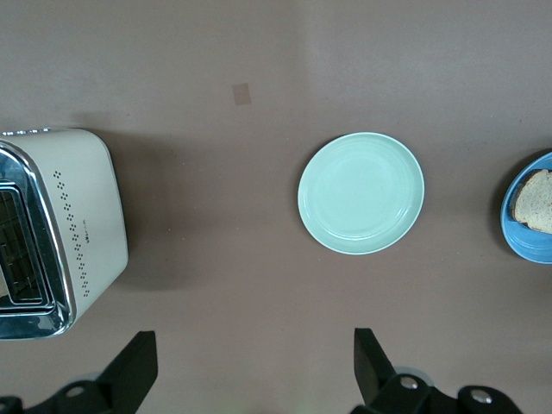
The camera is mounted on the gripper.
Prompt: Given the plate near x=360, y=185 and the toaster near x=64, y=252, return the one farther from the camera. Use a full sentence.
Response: Of the two, the plate near x=360, y=185 and the toaster near x=64, y=252, the farther is the plate.

